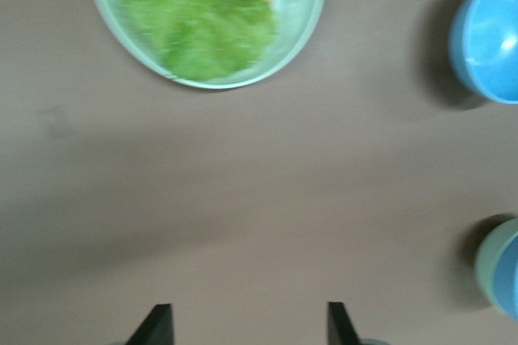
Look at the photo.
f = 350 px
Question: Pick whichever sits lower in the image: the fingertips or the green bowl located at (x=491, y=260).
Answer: the fingertips

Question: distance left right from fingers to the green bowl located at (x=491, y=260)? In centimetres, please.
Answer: 27.0 right

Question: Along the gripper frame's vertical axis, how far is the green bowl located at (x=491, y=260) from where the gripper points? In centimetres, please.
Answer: 4.8 down

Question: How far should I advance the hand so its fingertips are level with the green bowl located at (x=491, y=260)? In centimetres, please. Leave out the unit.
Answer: 23.9

